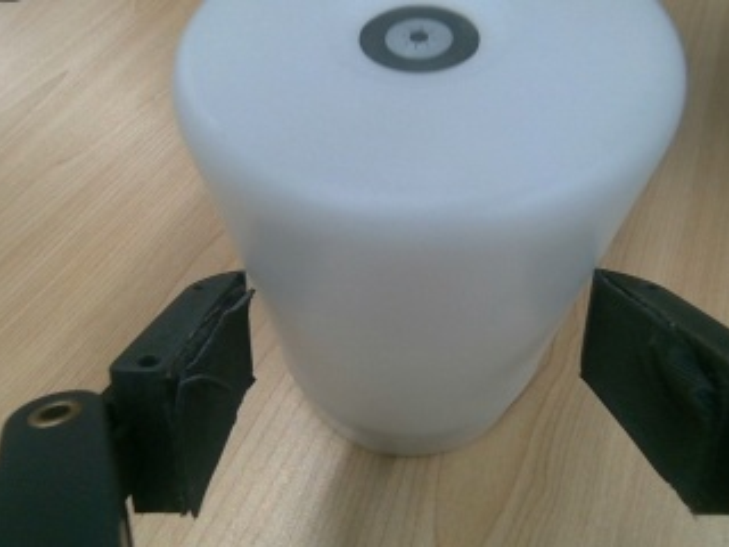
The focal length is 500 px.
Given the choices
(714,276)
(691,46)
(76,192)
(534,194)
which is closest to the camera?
(534,194)

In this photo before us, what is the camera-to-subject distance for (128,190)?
0.748 feet

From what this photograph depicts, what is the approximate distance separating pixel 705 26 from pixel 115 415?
33.9cm

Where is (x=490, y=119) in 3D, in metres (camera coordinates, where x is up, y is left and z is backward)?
(0.020, -0.016, -0.064)

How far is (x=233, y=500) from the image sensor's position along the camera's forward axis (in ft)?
0.512

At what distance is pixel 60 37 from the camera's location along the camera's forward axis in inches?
11.67

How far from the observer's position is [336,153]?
2.47 inches

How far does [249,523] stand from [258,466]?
17 mm

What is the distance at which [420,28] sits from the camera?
0.236ft

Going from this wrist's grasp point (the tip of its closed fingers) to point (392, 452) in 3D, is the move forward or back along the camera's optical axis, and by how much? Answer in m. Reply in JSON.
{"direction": "forward", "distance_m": 0.045}

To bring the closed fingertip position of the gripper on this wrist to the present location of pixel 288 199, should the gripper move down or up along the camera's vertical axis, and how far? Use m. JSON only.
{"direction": "up", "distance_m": 0.017}

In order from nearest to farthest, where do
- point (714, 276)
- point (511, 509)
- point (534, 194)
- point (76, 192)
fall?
point (534, 194)
point (511, 509)
point (714, 276)
point (76, 192)

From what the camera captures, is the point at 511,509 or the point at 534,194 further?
the point at 511,509

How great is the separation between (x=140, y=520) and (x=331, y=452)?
0.207 ft

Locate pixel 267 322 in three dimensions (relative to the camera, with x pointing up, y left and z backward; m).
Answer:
(-0.019, 0.037, -0.188)

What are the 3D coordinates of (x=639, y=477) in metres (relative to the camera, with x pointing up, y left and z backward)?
(-0.064, -0.086, -0.154)

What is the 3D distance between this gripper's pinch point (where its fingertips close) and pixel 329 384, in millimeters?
31

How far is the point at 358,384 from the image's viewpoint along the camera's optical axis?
0.387 feet

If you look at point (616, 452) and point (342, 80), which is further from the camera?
point (616, 452)

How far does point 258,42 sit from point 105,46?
0.902 ft

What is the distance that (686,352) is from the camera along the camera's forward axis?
72 millimetres

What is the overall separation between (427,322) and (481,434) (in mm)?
88

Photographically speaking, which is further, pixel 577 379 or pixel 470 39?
pixel 577 379

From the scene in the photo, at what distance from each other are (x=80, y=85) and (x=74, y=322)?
0.498ft

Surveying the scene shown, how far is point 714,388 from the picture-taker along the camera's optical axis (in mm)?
67

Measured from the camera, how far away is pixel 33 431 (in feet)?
0.197

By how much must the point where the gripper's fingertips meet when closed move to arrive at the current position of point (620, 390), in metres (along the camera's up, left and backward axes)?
(-0.013, -0.035, 0.027)
